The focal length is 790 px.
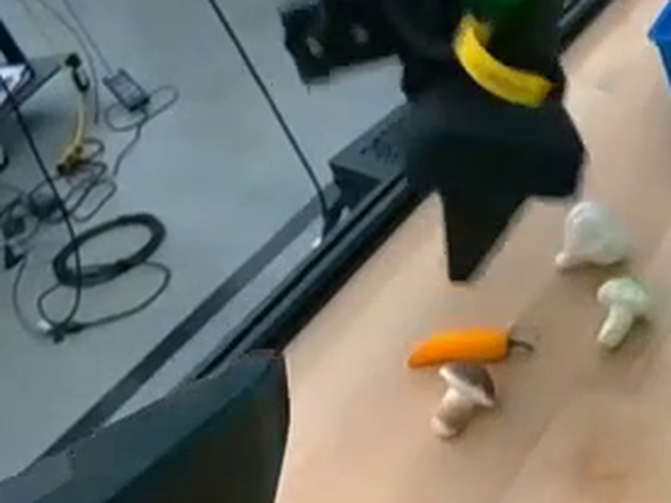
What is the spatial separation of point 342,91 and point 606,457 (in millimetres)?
2391

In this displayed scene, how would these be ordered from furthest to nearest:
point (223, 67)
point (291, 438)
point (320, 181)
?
point (223, 67)
point (320, 181)
point (291, 438)

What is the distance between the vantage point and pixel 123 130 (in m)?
2.922

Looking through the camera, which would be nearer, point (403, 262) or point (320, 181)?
point (403, 262)

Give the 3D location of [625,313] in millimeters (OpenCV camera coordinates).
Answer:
(138, 30, 359)

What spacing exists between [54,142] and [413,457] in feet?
9.445

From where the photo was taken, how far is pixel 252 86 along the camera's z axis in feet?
9.402

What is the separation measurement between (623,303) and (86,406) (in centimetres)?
166.6

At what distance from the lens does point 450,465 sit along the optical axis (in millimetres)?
350

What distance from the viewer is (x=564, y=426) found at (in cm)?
34.4

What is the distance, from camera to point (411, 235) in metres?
0.487

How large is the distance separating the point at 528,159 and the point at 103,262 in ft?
6.998

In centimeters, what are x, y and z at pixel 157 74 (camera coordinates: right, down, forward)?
(-67.0, -68.4, 322.4)

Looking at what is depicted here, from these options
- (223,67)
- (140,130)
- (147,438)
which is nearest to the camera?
(147,438)

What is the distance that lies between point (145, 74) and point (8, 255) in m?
1.060

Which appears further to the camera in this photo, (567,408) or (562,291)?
(562,291)

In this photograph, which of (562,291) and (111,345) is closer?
(562,291)

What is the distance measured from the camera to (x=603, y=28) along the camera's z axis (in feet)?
1.997

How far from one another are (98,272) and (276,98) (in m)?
0.857

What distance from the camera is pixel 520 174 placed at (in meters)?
0.260

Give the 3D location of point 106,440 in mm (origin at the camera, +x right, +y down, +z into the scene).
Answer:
(-22, 19, 83)

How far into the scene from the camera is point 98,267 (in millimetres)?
2269

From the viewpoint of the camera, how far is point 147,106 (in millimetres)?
3025
